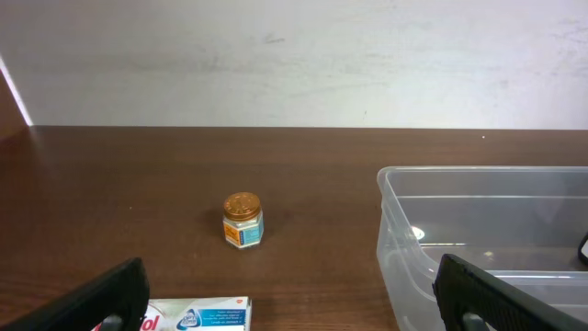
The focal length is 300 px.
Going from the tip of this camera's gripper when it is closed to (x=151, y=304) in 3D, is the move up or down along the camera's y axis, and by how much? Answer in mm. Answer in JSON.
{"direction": "down", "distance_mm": 77}

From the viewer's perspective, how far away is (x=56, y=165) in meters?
0.49

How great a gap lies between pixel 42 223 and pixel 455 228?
0.49m

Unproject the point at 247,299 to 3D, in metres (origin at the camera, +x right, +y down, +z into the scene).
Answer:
(-0.039, 0.109, 0.244)

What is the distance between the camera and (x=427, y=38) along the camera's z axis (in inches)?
21.79

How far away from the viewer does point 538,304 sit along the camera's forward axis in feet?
0.20

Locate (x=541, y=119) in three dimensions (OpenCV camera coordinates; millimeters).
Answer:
(529, -99, 634)

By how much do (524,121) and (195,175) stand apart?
67.9 centimetres

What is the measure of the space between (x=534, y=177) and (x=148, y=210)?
44.5 centimetres

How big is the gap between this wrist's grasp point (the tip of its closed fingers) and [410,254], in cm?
15.1

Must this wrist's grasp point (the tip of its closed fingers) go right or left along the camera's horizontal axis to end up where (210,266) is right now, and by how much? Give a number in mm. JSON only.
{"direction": "left", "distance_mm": 88}

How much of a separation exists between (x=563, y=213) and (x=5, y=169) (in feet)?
2.52

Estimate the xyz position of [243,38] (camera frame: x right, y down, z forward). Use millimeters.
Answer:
(-96, -238, 553)

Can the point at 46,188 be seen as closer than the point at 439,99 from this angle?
Yes

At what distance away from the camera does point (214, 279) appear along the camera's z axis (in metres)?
0.30

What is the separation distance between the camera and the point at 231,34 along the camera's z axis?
549mm

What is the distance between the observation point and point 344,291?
0.29 meters

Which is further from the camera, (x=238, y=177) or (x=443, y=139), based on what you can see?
(x=443, y=139)

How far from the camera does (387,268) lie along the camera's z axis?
288mm

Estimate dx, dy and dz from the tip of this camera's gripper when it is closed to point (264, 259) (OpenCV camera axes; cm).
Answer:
(-3.3, 6.7, 22.8)

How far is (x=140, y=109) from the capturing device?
61.7cm

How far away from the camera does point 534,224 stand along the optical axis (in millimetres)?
320

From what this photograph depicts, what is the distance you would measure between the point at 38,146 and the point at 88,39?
22.0cm

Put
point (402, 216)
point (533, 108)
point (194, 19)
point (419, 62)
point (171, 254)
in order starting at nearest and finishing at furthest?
point (402, 216), point (171, 254), point (194, 19), point (419, 62), point (533, 108)

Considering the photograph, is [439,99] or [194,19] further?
[439,99]

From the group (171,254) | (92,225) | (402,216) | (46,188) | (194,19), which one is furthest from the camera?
(194,19)

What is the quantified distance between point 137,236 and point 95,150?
28.3 cm
